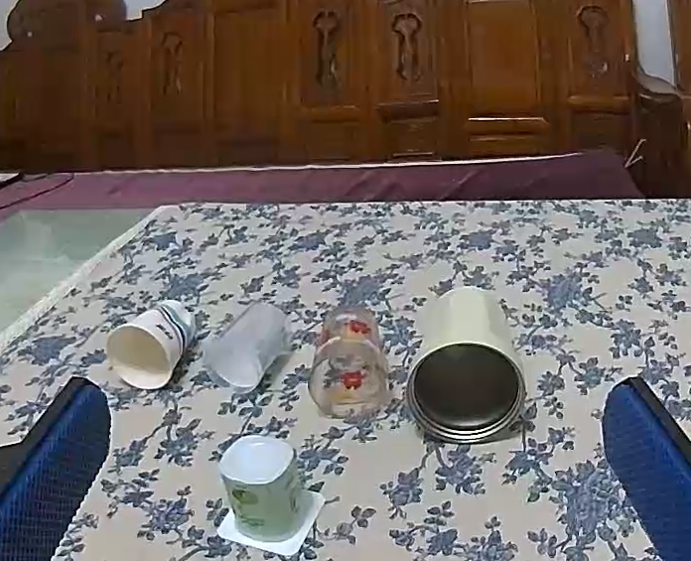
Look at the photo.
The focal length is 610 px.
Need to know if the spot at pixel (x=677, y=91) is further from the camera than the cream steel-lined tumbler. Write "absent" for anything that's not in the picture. yes
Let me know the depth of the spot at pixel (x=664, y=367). ~50.7 centimeters
